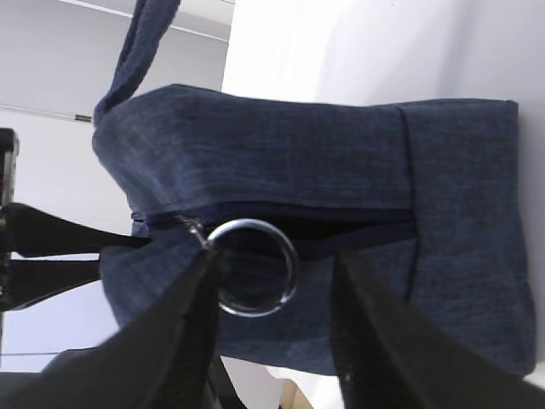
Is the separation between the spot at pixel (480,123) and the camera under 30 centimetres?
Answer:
Yep
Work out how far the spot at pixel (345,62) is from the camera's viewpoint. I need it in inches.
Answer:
14.7 inches
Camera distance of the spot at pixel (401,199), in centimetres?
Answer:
15.4 centimetres
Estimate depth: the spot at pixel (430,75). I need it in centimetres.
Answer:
27.4 centimetres
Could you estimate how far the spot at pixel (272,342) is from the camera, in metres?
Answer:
0.143 metres
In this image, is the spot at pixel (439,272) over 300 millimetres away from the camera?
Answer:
Nope
